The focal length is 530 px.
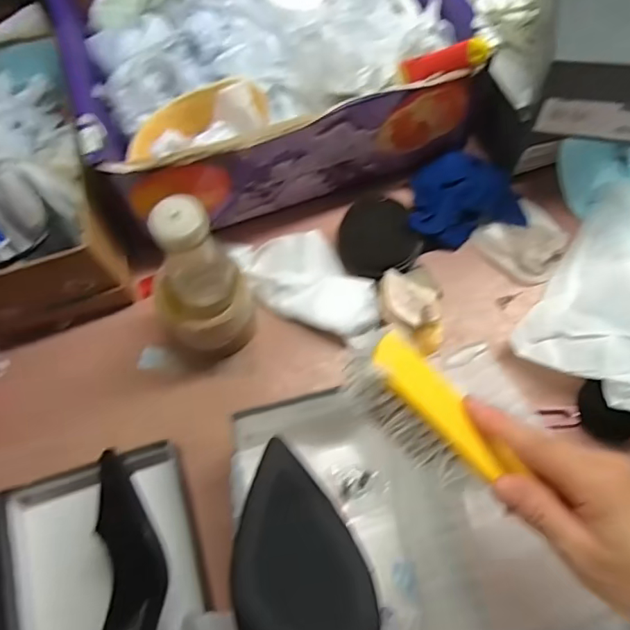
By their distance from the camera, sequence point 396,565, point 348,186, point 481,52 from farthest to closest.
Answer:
point 348,186, point 481,52, point 396,565

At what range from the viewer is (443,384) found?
0.296 meters

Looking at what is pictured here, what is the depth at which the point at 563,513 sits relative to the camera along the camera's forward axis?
0.261m

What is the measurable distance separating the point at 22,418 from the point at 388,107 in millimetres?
493

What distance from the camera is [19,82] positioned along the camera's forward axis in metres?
0.638

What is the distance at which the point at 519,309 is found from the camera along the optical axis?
1.858 feet

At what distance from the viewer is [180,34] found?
59.7 centimetres

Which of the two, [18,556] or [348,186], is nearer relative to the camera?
[18,556]

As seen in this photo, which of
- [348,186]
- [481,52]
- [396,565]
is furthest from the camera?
[348,186]

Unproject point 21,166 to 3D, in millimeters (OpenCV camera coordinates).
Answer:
(-282, -142, 536)

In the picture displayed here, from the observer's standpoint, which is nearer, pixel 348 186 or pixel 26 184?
pixel 26 184

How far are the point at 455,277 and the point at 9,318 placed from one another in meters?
0.479

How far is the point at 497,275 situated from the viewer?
0.588m

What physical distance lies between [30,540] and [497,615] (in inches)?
16.33

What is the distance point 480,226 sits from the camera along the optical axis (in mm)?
605

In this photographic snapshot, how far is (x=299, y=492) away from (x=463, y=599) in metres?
0.202

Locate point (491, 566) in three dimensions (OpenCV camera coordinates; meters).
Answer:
(0.129, 0.183, 0.367)

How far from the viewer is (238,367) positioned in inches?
22.14

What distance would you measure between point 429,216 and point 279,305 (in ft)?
0.617

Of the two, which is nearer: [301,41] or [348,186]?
[301,41]

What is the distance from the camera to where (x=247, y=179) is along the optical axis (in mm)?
557

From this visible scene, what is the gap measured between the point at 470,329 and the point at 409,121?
0.230 meters

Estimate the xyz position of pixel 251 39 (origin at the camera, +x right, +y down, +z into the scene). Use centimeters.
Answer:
(-6.3, -28.1, 56.3)
